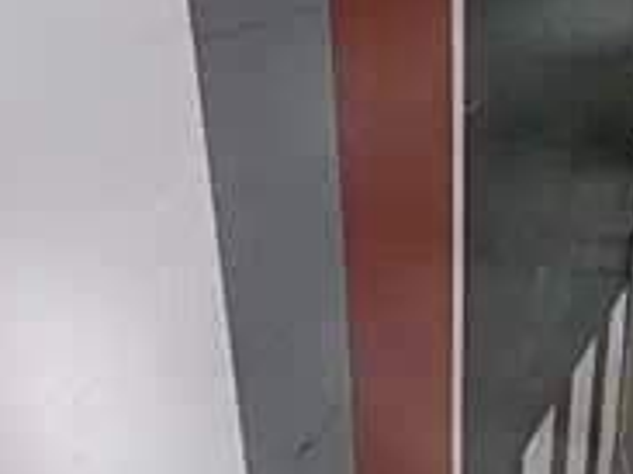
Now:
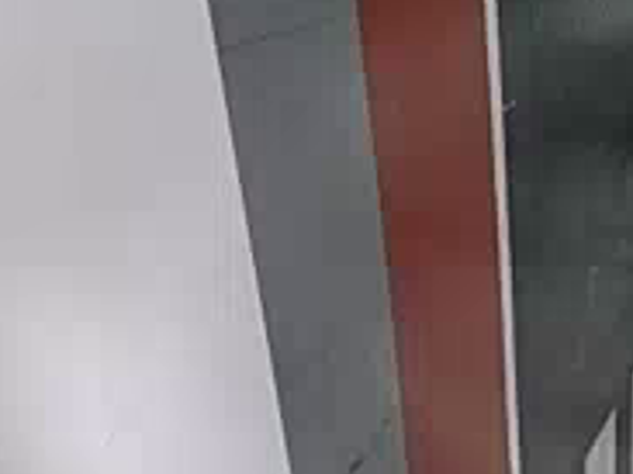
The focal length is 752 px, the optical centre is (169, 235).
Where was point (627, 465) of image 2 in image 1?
[563, 458]
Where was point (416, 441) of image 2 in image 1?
[364, 427]
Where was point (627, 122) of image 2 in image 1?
[582, 130]
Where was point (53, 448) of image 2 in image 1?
[32, 400]
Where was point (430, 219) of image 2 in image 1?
[388, 214]
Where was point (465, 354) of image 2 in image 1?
[415, 346]
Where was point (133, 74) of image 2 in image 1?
[118, 70]
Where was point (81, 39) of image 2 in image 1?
[74, 37]
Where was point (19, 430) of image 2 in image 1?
[3, 382]
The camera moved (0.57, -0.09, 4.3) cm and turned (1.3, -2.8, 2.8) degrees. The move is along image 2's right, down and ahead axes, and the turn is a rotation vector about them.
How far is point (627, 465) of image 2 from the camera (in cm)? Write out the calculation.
Same point in image 1: (563, 458)
Lens distortion: small
Corrected for the turn = (563, 458) rotated by (-1.3, 2.8, -2.8) degrees = (625, 462)
Shift in y = 462 - 465 = -3 px, too small to triangulate
Estimated depth ~ 477.6 cm
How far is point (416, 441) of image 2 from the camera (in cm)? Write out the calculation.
Same point in image 1: (364, 427)
Lens distortion: small
Corrected for the turn = (364, 427) rotated by (-1.3, 2.8, -2.8) degrees = (415, 437)
Shift in y = 437 - 441 = -4 px, too small to triangulate
Estimated depth ~ 246.6 cm
